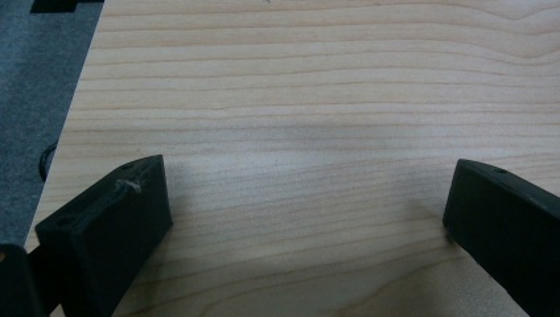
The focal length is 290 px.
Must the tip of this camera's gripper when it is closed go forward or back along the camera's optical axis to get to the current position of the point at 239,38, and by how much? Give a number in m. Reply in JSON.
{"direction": "forward", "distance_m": 0.021}

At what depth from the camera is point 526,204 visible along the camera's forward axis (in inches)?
2.41

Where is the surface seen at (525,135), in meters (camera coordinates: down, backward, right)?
(-0.009, -0.111, 0.096)

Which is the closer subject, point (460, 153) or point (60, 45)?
point (460, 153)

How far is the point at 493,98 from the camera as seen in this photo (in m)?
0.119

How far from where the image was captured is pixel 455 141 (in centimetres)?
11.0

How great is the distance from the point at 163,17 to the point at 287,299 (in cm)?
13.6

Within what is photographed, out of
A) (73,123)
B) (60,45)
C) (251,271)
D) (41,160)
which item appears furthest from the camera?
(60,45)

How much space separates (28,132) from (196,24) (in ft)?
2.862

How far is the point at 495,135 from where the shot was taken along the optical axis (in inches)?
4.38

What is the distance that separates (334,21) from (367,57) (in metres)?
0.026

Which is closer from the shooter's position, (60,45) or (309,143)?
(309,143)

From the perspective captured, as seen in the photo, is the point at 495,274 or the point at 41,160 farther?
the point at 41,160

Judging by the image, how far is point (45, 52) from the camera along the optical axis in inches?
34.00

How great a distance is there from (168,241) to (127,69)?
79 millimetres

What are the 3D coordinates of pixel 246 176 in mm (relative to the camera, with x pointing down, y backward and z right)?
(6, -104, -12)

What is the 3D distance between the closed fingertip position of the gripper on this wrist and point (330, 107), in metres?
0.026

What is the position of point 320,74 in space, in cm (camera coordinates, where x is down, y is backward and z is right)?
(-3.6, -12.4, 1.7)

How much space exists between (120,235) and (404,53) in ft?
0.428

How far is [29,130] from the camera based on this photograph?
751 millimetres

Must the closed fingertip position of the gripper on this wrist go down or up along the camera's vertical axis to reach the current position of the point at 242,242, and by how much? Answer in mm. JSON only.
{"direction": "down", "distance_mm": 26}

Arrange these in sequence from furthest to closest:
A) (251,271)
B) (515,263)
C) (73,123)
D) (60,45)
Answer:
(60,45) > (73,123) > (251,271) > (515,263)

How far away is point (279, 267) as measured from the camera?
9.1 centimetres

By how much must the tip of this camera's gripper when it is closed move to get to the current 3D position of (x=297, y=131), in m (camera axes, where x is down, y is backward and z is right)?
(-0.013, -0.001, -0.003)

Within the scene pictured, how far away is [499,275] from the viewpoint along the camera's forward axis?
0.069 metres

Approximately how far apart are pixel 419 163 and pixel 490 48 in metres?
0.073

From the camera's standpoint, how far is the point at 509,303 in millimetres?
86
